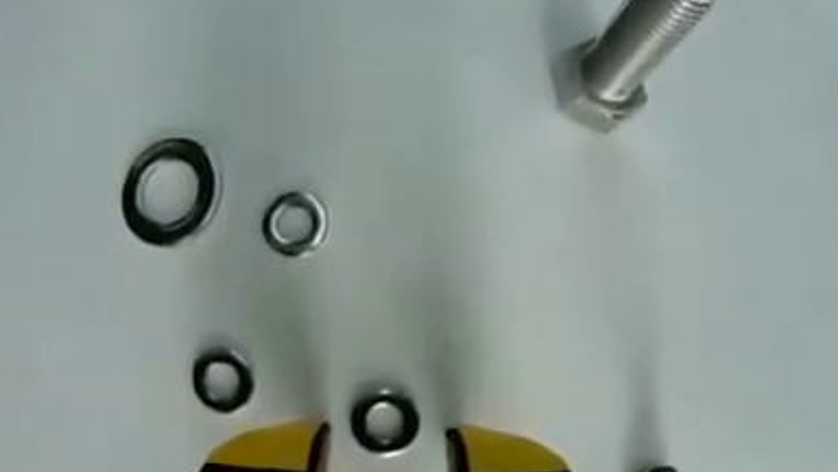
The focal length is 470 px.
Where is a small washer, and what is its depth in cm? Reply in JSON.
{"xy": [295, 202], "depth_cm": 13.5}
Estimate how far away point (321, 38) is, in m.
0.15
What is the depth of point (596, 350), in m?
0.12
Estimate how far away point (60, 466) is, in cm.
11.8
